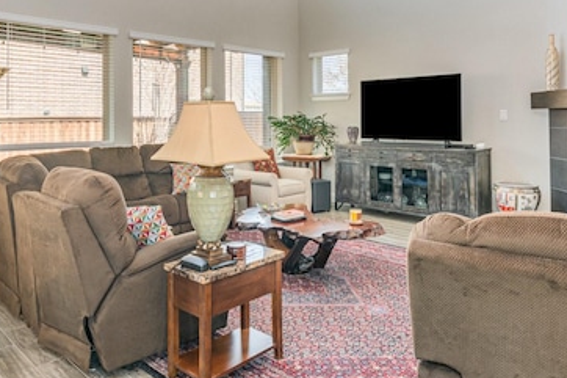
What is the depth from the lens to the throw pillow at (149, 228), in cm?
251.3
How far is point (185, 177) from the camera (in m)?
4.75
